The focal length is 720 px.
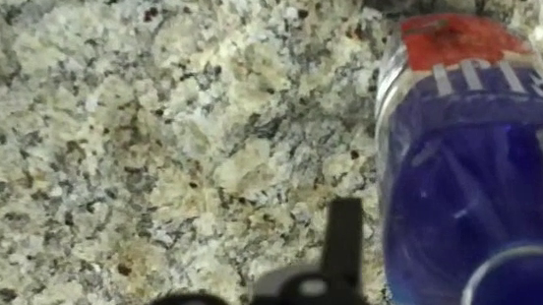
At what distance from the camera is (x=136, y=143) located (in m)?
0.331

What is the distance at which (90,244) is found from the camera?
0.355m

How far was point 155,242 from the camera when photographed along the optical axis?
35.1 cm

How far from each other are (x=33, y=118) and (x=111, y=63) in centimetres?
4.4

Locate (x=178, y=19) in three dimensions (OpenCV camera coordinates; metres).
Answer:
(-0.037, -0.054, 0.306)

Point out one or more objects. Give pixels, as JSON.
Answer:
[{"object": "clear FIJI bottle", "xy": [496, 193]}]

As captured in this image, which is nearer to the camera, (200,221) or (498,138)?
(498,138)

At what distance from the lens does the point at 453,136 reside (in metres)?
0.176

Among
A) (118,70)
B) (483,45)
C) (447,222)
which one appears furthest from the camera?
(118,70)

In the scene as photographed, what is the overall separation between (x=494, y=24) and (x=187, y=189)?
156 mm

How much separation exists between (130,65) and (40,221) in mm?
90

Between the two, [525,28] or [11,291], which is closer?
[525,28]

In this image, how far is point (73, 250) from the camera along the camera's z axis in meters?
0.357

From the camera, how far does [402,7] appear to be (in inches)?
11.50

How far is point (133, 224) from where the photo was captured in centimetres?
34.8

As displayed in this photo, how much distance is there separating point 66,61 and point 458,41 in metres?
0.168

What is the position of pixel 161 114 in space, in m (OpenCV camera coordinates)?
(-0.046, -0.016, 0.324)

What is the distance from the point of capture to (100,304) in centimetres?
36.8
